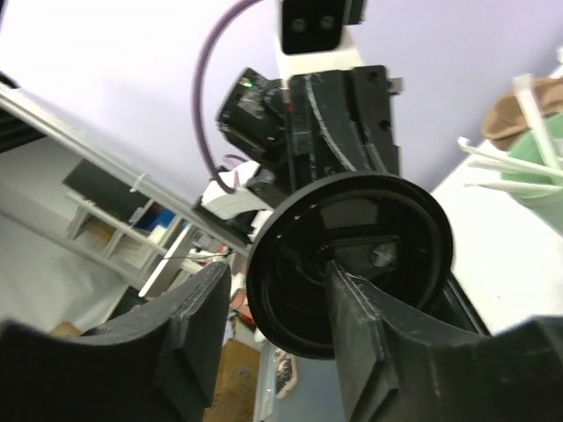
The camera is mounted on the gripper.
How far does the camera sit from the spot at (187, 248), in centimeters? approx. 103.9 cm
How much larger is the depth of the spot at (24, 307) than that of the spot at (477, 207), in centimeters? approx. 202.1 cm
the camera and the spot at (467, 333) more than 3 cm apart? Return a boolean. true
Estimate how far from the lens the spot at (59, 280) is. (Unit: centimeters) approx. 286.5 cm
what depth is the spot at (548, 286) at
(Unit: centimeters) approx. 42.1 cm
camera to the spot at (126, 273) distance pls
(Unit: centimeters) approx. 306.3 cm
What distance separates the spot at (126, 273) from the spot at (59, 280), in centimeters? approx. 51.7 cm
